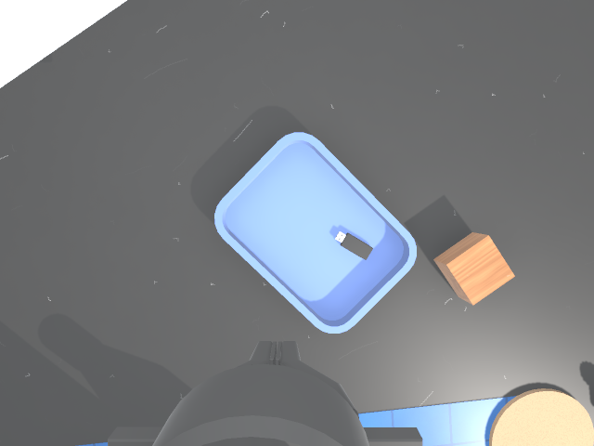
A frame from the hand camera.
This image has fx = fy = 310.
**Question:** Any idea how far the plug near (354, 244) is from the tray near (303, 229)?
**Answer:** 46 mm

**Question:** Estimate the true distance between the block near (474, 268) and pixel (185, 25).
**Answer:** 320 mm

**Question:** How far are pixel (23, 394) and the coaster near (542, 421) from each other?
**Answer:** 486 mm

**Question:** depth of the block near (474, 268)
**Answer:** 262 mm

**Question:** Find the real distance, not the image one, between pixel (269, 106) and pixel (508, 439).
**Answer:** 384 mm

